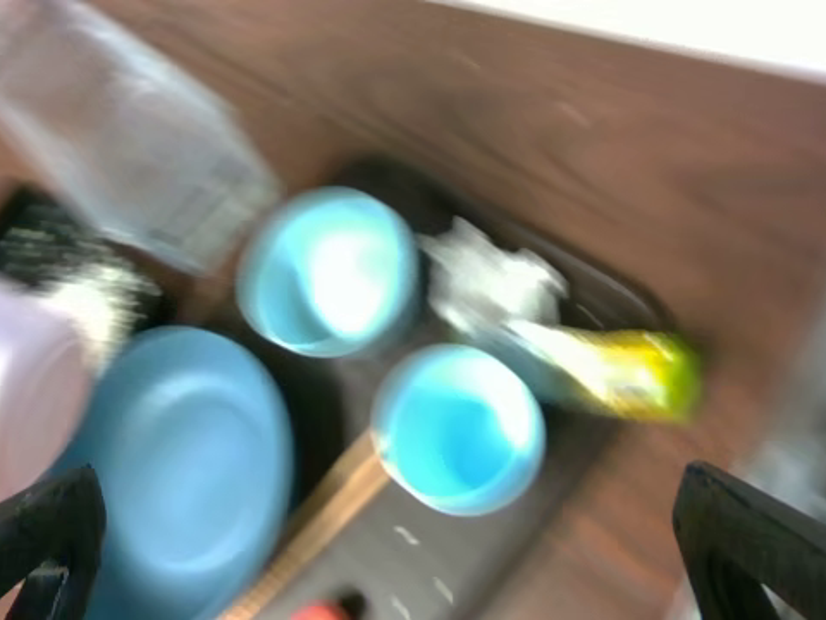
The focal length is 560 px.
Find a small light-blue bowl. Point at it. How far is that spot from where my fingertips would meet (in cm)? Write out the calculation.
Where the fingertips would meet: at (391, 512), depth ≈ 9.5 cm
Small light-blue bowl: at (326, 276), depth ≈ 43.8 cm
Ahead = object depth − fingertip depth = 43.8 − 9.5 = 34.3 cm
Right of the fingertips ≈ -5.2 cm
Down from the fingertips ≈ -5.9 cm
Total distance = √(ahead² + right² + down²) = √(34.3² + (-5.2)² + (-5.9)²) = 35.2 cm
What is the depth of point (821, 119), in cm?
36.0
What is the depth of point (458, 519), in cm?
33.7
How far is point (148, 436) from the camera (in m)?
0.435
